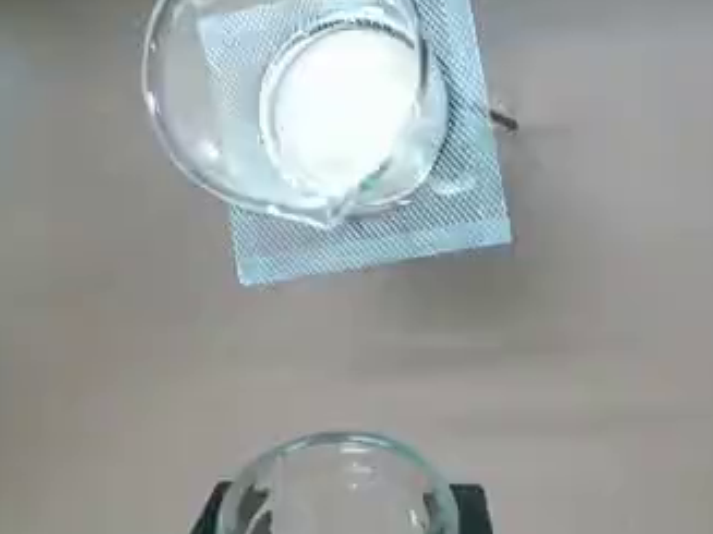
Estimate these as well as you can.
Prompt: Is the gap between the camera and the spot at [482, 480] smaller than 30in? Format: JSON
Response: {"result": true}

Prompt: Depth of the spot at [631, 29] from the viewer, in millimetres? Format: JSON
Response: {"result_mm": 472}

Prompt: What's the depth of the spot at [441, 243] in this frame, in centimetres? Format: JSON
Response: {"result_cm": 37.2}

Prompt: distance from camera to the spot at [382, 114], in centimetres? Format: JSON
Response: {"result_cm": 36.8}

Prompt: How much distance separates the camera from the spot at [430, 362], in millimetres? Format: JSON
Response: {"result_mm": 512}

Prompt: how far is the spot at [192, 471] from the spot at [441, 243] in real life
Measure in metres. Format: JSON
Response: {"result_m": 0.266}

